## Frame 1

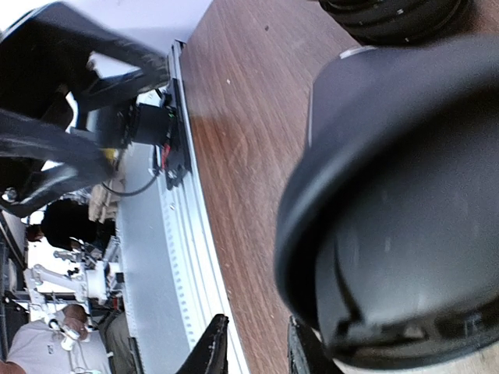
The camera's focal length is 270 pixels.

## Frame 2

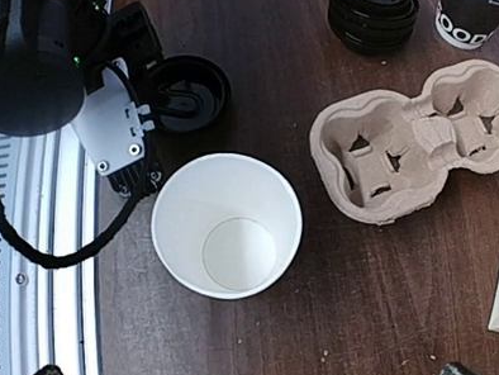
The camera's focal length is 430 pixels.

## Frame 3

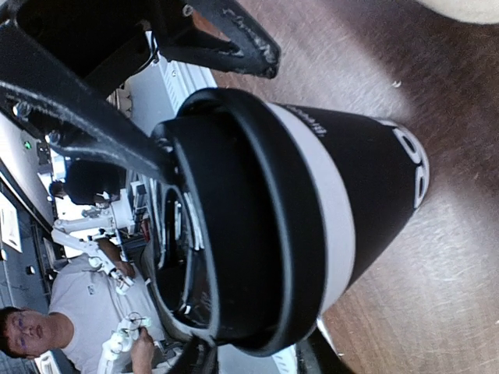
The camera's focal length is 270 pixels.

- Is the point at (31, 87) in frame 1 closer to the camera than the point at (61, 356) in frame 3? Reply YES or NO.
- YES
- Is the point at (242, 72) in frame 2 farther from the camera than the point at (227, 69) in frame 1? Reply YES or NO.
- YES
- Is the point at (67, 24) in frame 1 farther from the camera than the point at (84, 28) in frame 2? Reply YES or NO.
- NO
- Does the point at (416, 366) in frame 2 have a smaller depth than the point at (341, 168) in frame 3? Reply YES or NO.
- NO
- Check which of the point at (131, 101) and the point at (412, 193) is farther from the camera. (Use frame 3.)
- the point at (131, 101)
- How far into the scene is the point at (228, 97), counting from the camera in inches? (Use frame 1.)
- around 11 inches
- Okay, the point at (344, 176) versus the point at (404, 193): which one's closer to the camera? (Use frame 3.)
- the point at (344, 176)
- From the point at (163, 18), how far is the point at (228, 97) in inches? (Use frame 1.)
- around 11 inches
